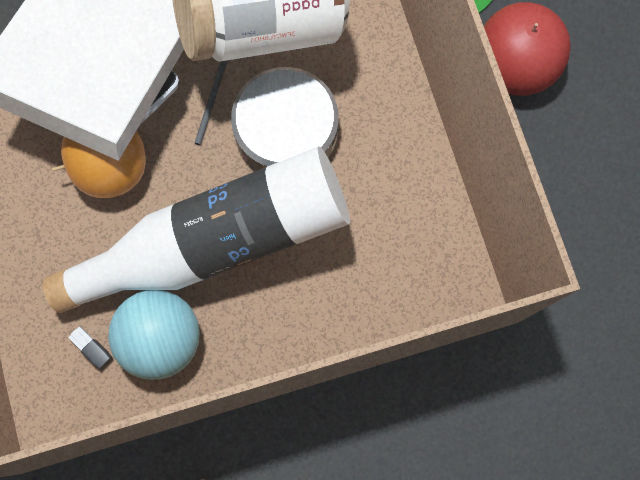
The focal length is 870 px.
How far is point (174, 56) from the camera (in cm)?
65.9
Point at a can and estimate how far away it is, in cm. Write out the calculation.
Position in the image: (283, 116)
Opposite edges: (232, 125), (336, 105)
Apparent size = √((336 − 232)² + (125 − 105)²) = 106 px
Actual size ≈ 8.3 cm
Distance from the camera = focal length × actual size ÷ apparent size = 870 × 8.3 ÷ 106 = 68.1 cm
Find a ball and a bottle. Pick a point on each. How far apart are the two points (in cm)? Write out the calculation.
Ball: pixel (153, 334), depth ≈ 61.8 cm
Bottle: pixel (212, 232), depth ≈ 61.2 cm
Offset across the image ≈ 8.4 cm
Depth offset = 61.8 − 61.2 = 0.6 cm
Straight-line distance = √(offset across the image² + depth offset²) = √(8.4² + 0.6²) = 8.4 cm
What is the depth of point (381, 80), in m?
0.730
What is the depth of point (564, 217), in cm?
70.8
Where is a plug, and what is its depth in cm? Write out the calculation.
Position in the image: (91, 348)
Opposite edges: (73, 331), (106, 364)
Apparent size = √((106 − 73)² + (364 − 331)²) = 47 px
Actual size ≈ 3.7 cm
Distance from the camera = focal length × actual size ÷ apparent size = 870 × 3.7 ÷ 47 = 68.5 cm
